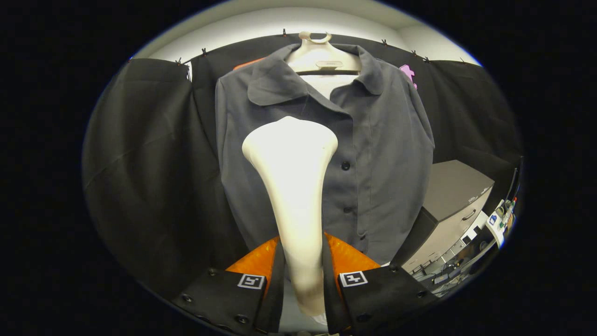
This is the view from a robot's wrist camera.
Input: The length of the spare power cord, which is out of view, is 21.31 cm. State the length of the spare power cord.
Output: The spare power cord is 21.31 cm long.
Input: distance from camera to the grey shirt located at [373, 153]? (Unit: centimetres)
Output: 28.1
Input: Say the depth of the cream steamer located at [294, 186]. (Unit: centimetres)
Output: 11.5
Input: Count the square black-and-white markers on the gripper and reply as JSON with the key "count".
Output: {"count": 2}
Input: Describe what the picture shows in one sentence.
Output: A gripper with orange fingers holds a cream-coloured handheld object with a wide head in front of a dark grey button-up shirt hanging before a black curtain.
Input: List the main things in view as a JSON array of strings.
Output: ["dark grey button-up shirt", "hanger", "cream-coloured handheld object with a wide head", "orange and black gripper", "black curtain", "grey box-like unit"]
